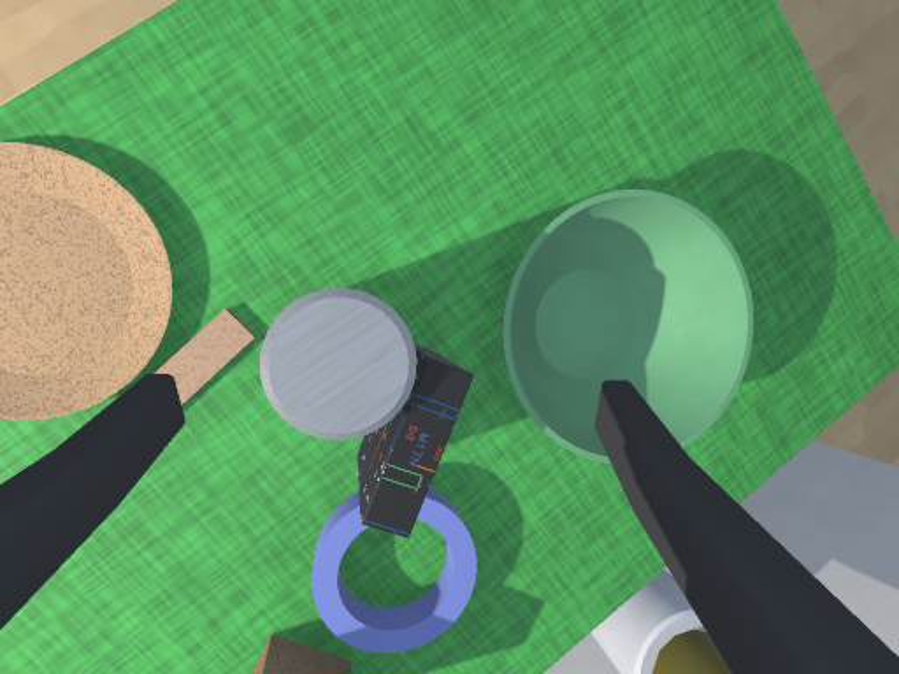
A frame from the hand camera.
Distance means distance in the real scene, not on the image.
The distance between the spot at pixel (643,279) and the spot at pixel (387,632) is 295 mm.
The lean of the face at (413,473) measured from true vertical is 90 deg.
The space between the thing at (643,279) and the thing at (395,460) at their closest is 29 mm.
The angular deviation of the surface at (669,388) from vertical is 34 deg.
